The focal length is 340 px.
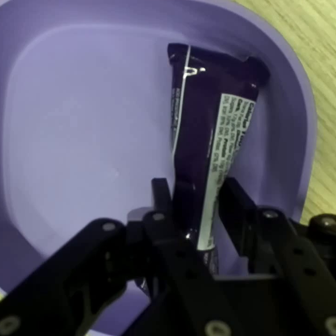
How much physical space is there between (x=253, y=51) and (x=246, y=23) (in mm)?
17

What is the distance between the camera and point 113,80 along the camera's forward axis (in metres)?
0.185

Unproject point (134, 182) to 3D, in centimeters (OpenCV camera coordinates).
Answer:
(-2.0, 0.9, 19.9)

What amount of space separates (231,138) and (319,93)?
58 mm

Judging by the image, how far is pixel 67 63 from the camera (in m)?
0.187

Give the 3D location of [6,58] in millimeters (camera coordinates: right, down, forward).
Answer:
(-92, -63, 185)

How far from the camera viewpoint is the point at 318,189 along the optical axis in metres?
0.184

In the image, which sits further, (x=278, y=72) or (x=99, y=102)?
(x=99, y=102)

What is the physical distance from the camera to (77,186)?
0.676 feet

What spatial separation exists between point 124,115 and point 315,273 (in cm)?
12.9

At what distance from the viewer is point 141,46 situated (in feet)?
0.581

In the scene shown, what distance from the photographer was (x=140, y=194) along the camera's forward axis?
20.0 cm

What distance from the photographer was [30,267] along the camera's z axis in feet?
0.692

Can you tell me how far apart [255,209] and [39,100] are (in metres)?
0.137

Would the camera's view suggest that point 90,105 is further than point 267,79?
Yes

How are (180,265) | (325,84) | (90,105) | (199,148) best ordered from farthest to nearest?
(90,105) > (325,84) > (199,148) > (180,265)

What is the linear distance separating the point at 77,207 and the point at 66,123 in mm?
53

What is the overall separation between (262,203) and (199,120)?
0.069 meters

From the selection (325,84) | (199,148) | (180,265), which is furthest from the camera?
(325,84)

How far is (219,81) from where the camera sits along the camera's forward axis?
13.6 cm

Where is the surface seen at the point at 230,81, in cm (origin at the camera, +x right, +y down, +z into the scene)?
(2.4, -3.4, 13.7)

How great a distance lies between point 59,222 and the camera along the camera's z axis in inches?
8.48

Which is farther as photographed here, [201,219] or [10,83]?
[10,83]
